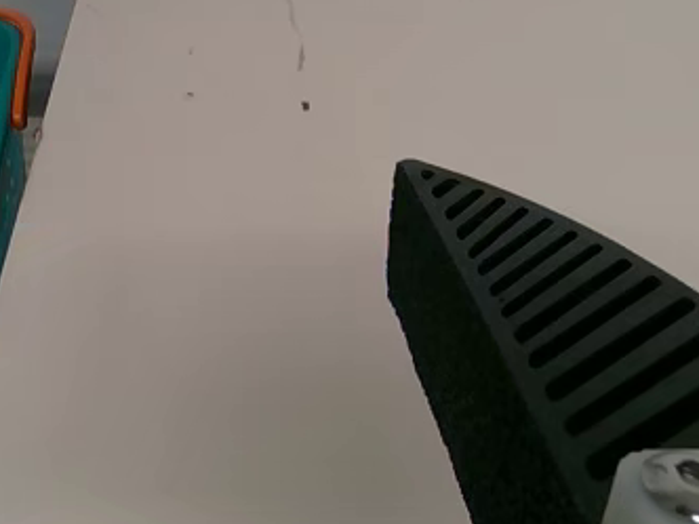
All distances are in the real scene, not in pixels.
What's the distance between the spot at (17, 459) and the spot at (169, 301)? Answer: 8.3 centimeters
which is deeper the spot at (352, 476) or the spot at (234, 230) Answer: the spot at (234, 230)
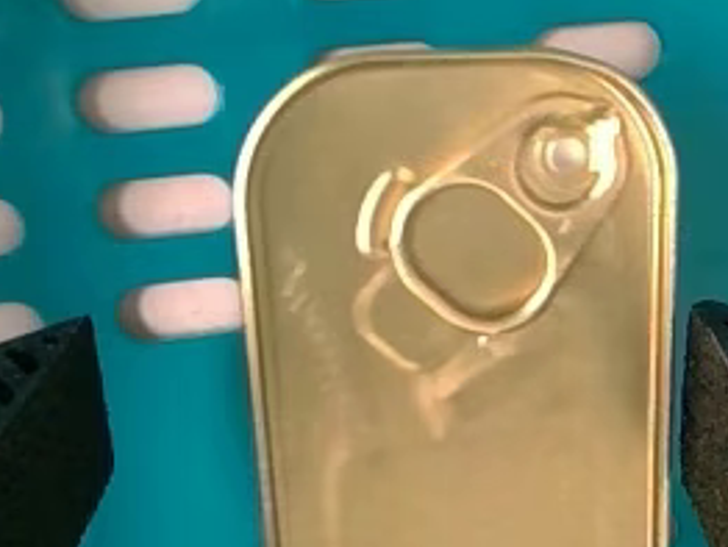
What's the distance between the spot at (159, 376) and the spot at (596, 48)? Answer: 9.3 centimeters
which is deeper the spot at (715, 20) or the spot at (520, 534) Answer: the spot at (715, 20)
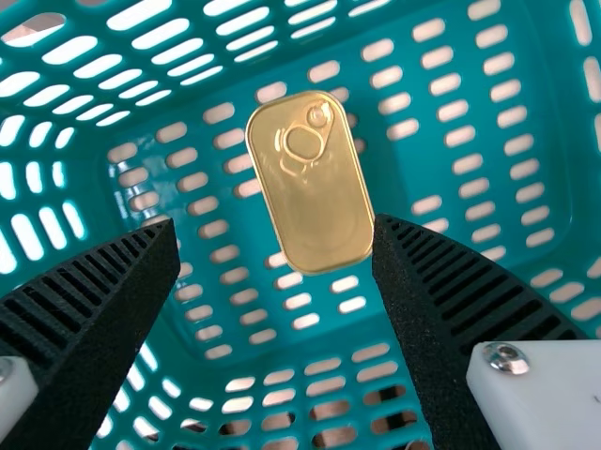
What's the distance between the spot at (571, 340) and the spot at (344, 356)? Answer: 19.4 centimeters
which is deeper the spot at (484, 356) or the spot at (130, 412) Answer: the spot at (130, 412)
